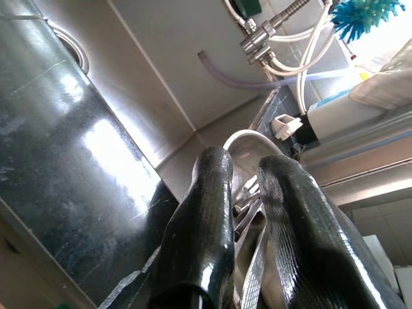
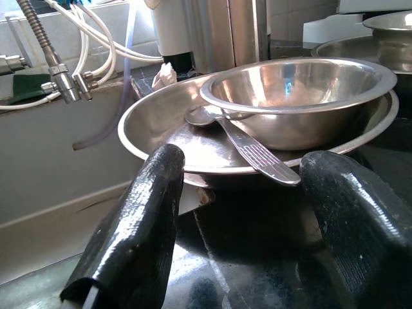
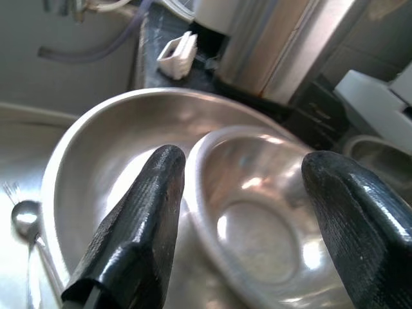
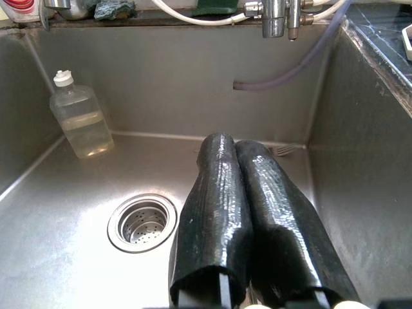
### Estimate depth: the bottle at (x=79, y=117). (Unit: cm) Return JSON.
{"value_cm": 46.8}

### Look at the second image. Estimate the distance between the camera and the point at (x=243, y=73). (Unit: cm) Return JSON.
{"value_cm": 22.1}

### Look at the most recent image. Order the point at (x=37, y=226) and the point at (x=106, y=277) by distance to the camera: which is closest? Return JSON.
{"value": "point at (x=106, y=277)"}

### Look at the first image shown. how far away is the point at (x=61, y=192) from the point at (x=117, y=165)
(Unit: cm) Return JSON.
{"value_cm": 3.5}

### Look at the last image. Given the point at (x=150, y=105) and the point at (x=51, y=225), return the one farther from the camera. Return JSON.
{"value": "point at (x=150, y=105)"}

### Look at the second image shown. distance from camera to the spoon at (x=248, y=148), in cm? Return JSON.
{"value_cm": 13.3}

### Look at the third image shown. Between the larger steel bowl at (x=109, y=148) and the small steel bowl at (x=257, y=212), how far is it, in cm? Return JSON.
{"value_cm": 10.2}

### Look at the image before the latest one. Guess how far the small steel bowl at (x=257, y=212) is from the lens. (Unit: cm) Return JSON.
{"value_cm": 16.9}

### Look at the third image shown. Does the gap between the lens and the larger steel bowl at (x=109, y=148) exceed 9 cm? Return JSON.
{"value": true}

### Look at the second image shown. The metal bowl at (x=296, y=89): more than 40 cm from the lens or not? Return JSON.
{"value": false}

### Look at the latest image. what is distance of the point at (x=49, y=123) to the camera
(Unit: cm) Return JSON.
{"value_cm": 53.2}

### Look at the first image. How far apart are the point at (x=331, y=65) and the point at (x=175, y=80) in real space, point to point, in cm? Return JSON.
{"value_cm": 34.0}

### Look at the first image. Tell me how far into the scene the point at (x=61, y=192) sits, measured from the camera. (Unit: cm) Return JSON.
{"value_cm": 11.6}

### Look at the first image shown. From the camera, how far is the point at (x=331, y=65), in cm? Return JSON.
{"value_cm": 50.5}

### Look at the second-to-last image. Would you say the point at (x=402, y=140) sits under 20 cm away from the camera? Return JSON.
{"value": false}

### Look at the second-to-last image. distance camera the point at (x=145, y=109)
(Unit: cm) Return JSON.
{"value_cm": 17.9}

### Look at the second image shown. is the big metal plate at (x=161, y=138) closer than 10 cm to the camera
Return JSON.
{"value": false}

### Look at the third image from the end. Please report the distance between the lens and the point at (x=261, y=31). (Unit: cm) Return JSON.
{"value_cm": 34.8}

